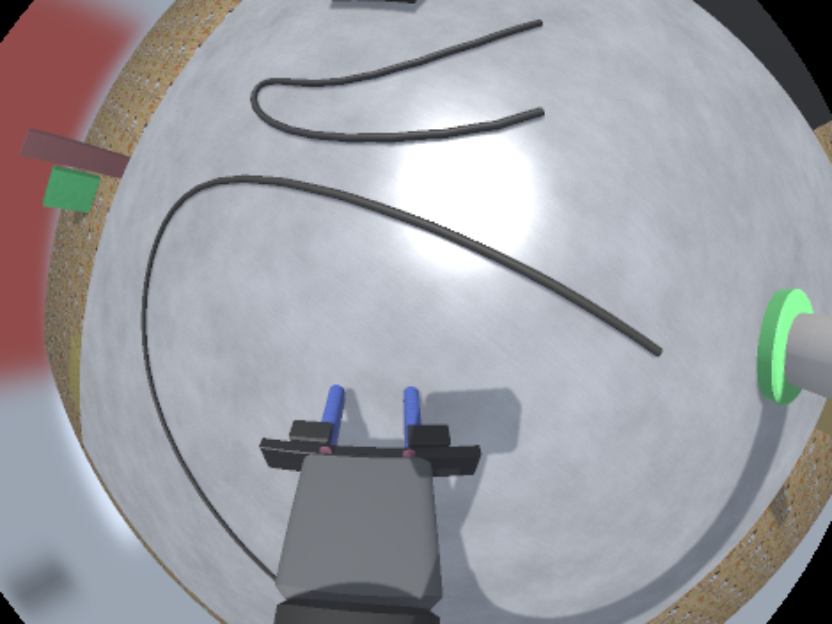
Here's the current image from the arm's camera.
how far to the point at <336, 27> from the fingertips
Give it in millimeters. Distance is 283 mm.
The gripper needs to line up with the point at <135, 470>; what side-to-side move does that take, in millimeters? About 357 mm to the left.
Looking at this frame, how far are the fingertips from the point at <584, 187>, in millimeters? Close to 165 mm.
Along the approach axis, how far is the point at <135, 470> ahead of the jaws, in millimeters? 17 mm more.
